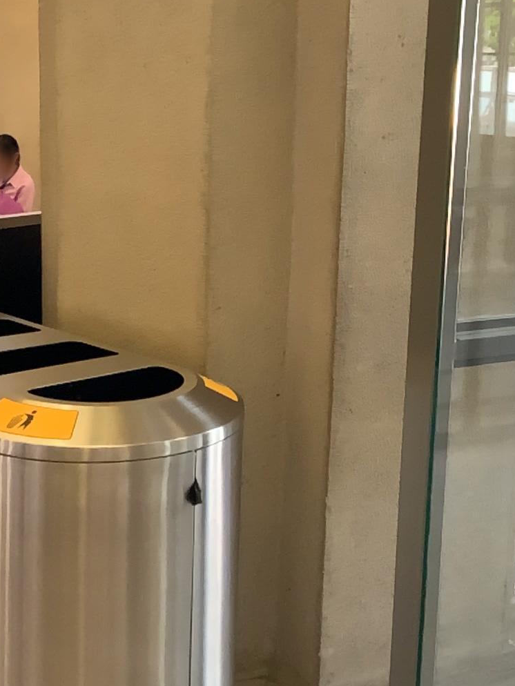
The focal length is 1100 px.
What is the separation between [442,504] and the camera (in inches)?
92.8

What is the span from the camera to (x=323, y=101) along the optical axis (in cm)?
218

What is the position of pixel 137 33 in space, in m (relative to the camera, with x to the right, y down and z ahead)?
(-0.26, -0.66, 2.35)

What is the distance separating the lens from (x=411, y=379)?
1800 mm

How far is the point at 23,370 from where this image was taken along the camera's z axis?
2111 millimetres

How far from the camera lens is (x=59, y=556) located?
5.96 feet

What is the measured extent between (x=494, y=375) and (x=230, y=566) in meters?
0.73

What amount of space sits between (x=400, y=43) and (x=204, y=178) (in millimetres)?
480

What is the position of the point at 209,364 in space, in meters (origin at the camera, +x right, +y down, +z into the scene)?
(-0.10, 0.05, 2.34)

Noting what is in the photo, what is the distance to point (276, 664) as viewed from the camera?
2478mm

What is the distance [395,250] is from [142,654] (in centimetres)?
92

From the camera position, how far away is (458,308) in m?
2.30

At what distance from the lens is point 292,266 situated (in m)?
2.32

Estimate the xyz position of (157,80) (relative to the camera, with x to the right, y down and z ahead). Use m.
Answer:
(-0.21, -0.55, 2.32)

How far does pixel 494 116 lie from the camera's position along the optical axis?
2.32 metres
